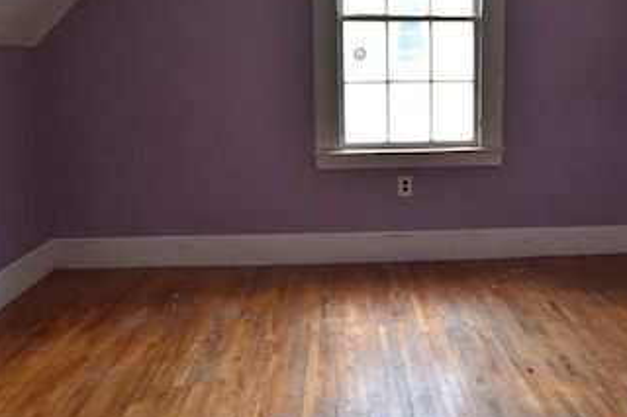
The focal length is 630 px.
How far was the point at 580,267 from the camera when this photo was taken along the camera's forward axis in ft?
11.5

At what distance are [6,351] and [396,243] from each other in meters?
1.99

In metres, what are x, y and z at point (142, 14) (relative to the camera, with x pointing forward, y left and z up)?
(3.53, 0.93, 1.08)

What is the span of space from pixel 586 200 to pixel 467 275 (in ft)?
3.03

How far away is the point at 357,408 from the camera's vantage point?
7.38ft

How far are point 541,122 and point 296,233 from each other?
160cm

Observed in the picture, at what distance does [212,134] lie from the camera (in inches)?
144

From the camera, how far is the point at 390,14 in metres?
3.50

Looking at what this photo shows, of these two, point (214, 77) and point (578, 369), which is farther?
point (214, 77)

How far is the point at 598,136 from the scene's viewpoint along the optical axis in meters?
3.60

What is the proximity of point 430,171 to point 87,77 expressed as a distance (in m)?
2.00

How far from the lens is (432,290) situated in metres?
3.28

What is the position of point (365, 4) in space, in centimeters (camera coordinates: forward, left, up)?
(350, -30, 117)

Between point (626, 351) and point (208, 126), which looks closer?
point (626, 351)

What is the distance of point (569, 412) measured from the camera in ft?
6.94

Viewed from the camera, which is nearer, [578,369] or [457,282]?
[578,369]

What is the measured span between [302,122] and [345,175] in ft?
1.30

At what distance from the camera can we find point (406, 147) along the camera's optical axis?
3632mm

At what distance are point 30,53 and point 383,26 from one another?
1930 mm

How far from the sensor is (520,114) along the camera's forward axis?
3582 mm

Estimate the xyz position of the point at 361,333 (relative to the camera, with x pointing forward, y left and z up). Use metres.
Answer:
(2.83, -0.22, -0.54)
